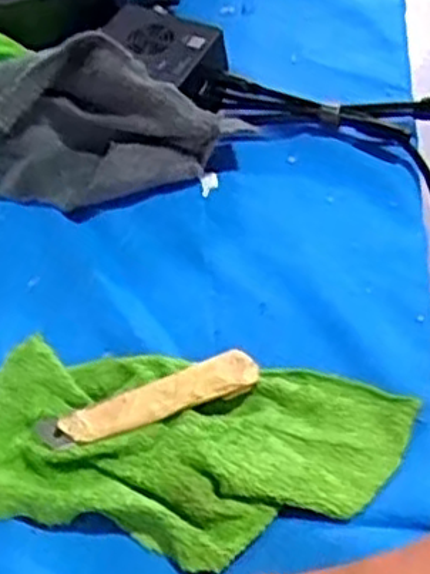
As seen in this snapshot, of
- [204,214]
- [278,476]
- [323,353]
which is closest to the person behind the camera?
[278,476]

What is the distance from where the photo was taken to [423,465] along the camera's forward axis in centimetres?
39.1

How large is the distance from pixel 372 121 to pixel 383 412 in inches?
7.49

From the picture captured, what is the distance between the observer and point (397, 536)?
374mm

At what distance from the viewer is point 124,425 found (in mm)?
407

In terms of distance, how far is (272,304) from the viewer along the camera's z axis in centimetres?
45.5

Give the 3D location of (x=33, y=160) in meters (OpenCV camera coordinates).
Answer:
(-0.112, -0.078, 0.521)

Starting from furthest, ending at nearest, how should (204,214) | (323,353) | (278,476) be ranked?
1. (204,214)
2. (323,353)
3. (278,476)

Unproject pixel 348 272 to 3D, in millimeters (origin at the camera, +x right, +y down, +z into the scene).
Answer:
(73, -8, 461)

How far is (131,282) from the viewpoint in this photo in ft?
1.548

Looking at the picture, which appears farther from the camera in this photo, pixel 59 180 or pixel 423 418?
pixel 59 180

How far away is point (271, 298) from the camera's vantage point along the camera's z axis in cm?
45.6

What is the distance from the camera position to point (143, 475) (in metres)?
0.391

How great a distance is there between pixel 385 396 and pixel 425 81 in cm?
124.8

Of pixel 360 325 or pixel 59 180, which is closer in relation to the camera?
pixel 360 325

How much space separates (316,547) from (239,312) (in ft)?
0.433

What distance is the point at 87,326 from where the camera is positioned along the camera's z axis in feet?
1.505

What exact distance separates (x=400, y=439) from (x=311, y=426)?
42 mm

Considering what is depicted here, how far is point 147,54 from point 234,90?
0.058 metres

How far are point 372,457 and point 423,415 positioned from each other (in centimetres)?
3.4

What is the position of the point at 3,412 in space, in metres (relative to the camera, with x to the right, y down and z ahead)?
(-0.104, 0.062, 0.422)

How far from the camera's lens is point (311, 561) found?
37.4 centimetres

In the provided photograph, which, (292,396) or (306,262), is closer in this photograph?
(292,396)
